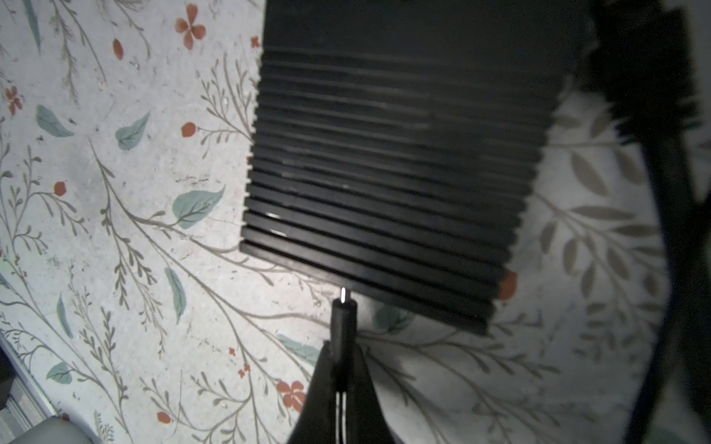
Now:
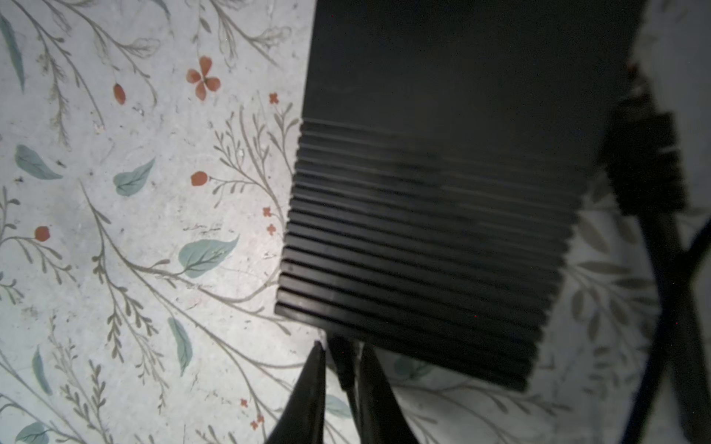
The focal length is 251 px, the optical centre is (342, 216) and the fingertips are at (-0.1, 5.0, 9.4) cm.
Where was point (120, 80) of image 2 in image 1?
[118, 35]
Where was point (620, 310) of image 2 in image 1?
[619, 262]
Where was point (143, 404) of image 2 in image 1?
[146, 349]
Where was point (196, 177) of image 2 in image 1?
[186, 128]
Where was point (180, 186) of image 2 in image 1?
[172, 138]
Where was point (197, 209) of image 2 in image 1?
[187, 160]
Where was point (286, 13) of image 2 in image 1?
out of view
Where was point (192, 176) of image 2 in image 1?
[182, 128]
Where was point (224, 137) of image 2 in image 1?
[210, 86]
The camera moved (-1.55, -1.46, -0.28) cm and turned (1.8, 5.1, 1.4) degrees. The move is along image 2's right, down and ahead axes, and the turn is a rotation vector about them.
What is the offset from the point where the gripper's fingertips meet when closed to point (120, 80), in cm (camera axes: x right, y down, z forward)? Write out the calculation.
Same point in image 1: (118, 35)
Lens distortion: small
With the camera's turn undone = (118, 35) rotated by (-1.8, -5.1, -1.4) degrees = (75, 37)
Shift in x = 75 - 120 = -45 px
Pixels from centre = 75 - 342 = -267 px
Depth = (focal length * move right - pixels from centre * move ahead) / shift = (251 * (-1.55) - (-267) * (-0.28)) / (-45) = (-389.05 - 74.76) / (-45) = -463.81 / (-45) = 10.3 cm
Right of the camera ≈ -9.1 cm
Down from the camera ≈ -5.3 cm
Offset = (right, down, depth) - fingertips = (-9.1, -5.3, 10.3) - (-0.1, 5.0, 9.4) = (-9.0, -10.3, 0.9) cm
Is that point where the fingertips would close? no
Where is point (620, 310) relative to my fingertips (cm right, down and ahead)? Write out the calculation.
Same point in image 1: (619, 262)
Lens distortion: small
With the camera's turn undone = (619, 262) rotated by (-1.8, -5.1, -1.4) degrees = (576, 260)
Shift in y = 260 - 310 = -50 px
Pixels from centre = 260 - 216 = 44 px
Depth = (focal length * move down - pixels from centre * move ahead) / shift = (251 * (-1.46) - 44 * (-0.28)) / (-50) = (-366.46 - (-12.32)) / (-50) = -354.14 / (-50) = 7.1 cm
Right of the camera ≈ 7.9 cm
Down from the camera ≈ 2.5 cm
Offset = (right, down, depth) - fingertips = (7.9, 2.5, 7.1) - (-0.1, 5.0, 9.4) = (8.0, -2.5, -2.3) cm
Is that point where the fingertips would close? no
